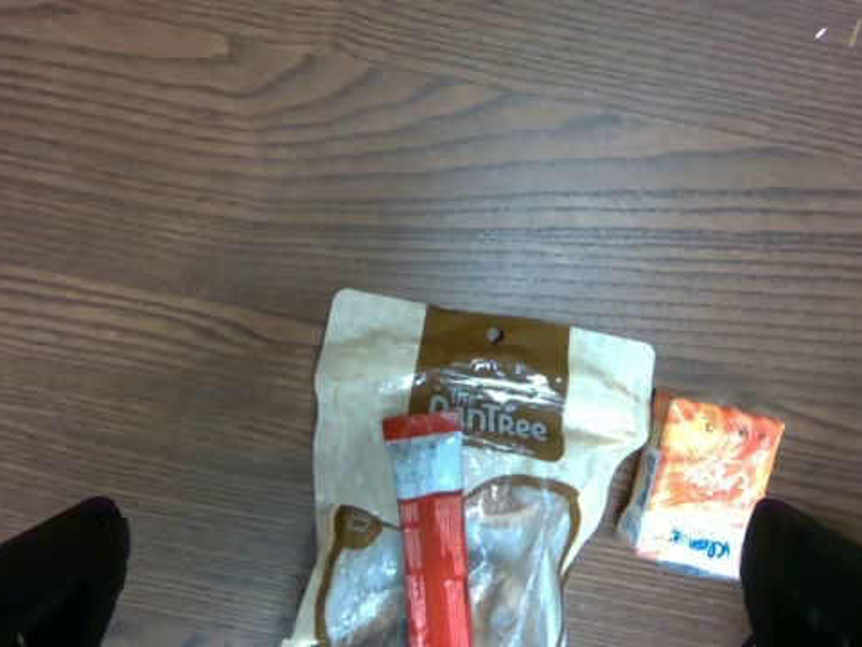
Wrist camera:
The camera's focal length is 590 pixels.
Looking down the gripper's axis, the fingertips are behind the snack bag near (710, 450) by 5.4 inches.
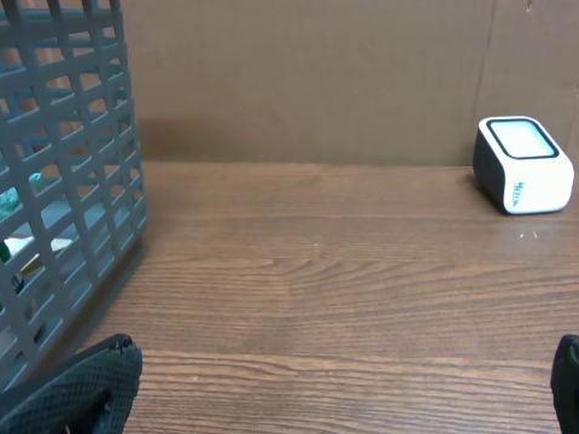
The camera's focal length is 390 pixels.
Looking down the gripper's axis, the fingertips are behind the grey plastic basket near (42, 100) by 6.5 inches.
